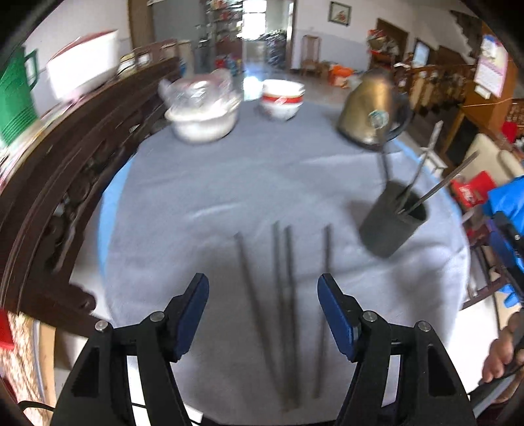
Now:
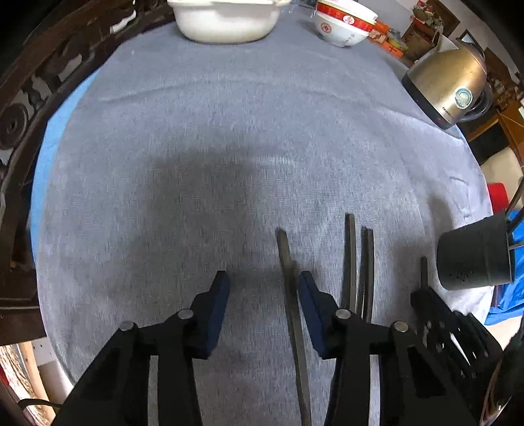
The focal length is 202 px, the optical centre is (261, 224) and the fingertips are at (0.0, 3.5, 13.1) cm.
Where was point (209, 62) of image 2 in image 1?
[195, 159]
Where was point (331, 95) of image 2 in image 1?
[270, 163]
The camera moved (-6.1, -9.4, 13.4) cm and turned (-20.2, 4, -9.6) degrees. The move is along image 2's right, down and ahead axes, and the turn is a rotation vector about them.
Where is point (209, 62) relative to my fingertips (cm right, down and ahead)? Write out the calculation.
In image 1: (195, 159)
Lens distortion: too large to triangulate
Estimated depth: about 17.5 cm
Right of the camera: about -6.3 cm
Down from the camera: about -19.3 cm
From the fingertips = (right, down, depth) - fingertips = (-6.3, -19.3, 17.5) - (0.0, 3.5, 13.1) = (-6.3, -22.8, 4.4) cm
Would closing now pinch that exact spot? no
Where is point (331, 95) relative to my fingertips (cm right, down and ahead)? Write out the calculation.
In image 1: (270, 163)
Lens distortion: too large to triangulate
Estimated depth: about 19.1 cm
Right of the camera: about 8.2 cm
Down from the camera: about -15.3 cm
From the fingertips = (right, down, depth) - fingertips = (8.2, -15.3, 19.1) - (0.0, 3.5, 13.1) = (8.2, -18.8, 6.0) cm
Would closing now pinch that exact spot? no
